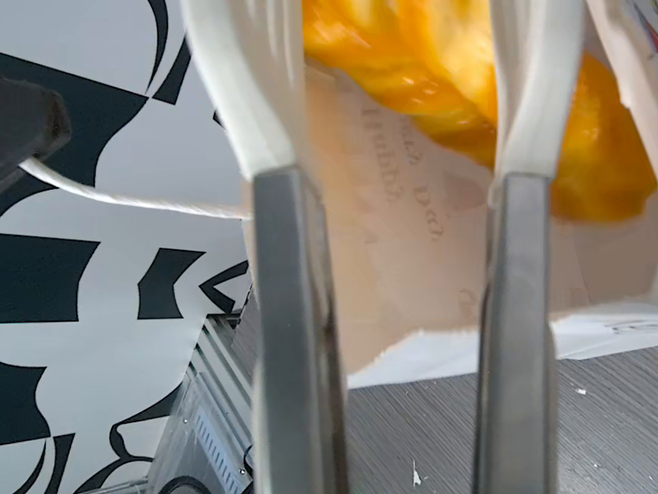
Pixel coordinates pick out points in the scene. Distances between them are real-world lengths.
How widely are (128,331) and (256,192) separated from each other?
0.69 m

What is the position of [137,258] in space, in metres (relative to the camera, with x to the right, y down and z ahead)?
(-0.221, 0.012, 0.666)

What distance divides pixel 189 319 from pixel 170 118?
27.0cm

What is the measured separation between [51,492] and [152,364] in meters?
0.20

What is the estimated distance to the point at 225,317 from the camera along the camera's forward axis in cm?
77.8

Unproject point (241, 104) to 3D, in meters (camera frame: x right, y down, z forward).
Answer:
(-0.011, -0.018, 0.073)

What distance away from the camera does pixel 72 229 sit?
1.998ft

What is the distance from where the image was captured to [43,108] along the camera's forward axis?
0.18 m

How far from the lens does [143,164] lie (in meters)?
0.61

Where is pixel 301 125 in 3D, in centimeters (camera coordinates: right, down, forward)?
(-0.4, -1.7, 7.7)

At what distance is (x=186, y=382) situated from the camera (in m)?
0.79

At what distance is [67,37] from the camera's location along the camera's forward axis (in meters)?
0.52

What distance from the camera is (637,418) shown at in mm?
316

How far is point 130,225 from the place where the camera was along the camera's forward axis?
641 mm

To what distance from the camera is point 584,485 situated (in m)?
0.34
